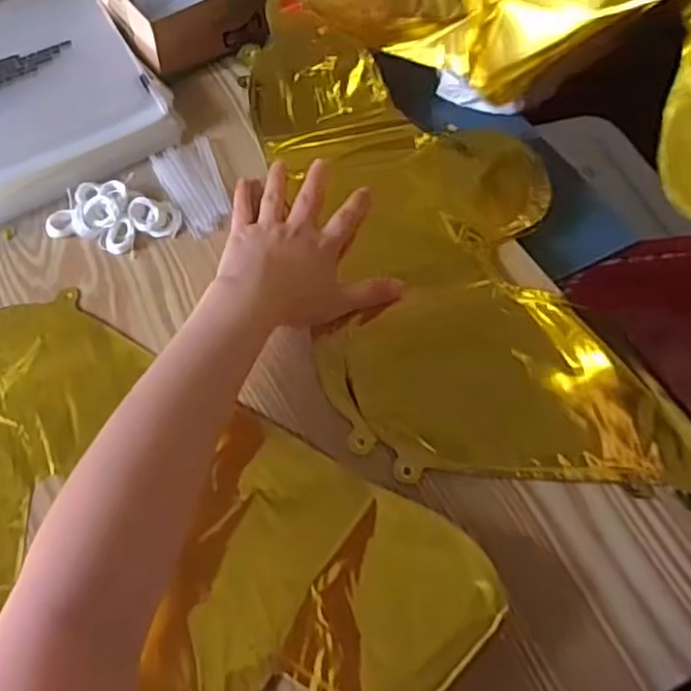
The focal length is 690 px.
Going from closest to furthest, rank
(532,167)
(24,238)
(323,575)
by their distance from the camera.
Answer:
1. (323,575)
2. (24,238)
3. (532,167)

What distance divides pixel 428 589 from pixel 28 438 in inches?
9.96

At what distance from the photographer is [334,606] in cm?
42.7

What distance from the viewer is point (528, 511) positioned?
1.531 ft

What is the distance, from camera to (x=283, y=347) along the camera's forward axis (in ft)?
1.608

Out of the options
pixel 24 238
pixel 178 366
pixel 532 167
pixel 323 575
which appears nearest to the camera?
pixel 178 366

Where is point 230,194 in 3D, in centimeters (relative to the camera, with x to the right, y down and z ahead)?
(-8.9, -11.8, 52.5)

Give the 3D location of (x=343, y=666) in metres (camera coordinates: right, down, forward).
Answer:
(-0.008, 0.159, 0.414)

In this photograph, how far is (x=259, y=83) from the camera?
0.543 meters

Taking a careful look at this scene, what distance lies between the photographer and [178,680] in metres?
0.411

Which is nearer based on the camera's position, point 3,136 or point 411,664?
point 411,664

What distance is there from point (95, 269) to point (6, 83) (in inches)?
8.08

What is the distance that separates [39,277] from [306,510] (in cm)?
24.8

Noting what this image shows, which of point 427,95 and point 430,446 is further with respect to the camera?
point 427,95

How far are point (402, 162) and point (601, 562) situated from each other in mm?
290

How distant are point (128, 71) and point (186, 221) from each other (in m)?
0.155

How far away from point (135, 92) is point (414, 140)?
0.771 ft

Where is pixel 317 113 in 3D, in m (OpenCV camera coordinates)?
(-0.022, -0.195, 0.560)

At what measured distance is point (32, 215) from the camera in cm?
50.4

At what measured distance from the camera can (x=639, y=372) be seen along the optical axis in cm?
51.6

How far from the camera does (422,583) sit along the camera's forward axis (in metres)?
0.424

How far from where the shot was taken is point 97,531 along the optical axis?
308 mm

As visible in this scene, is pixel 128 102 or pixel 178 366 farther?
pixel 128 102
